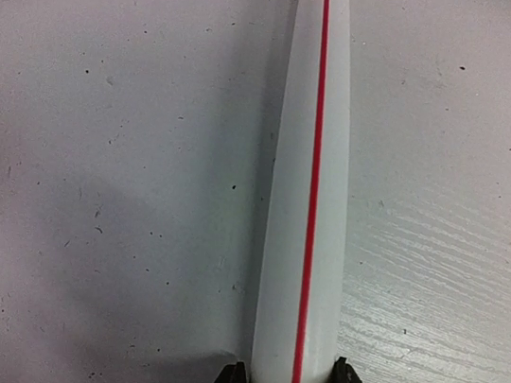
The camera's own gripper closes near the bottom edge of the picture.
Question: fingertips to the white pipe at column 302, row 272, full move in tool frame pls
Answer: The white pipe is 0.3 centimeters right, 2.2 centimeters up and 2.7 centimeters forward.

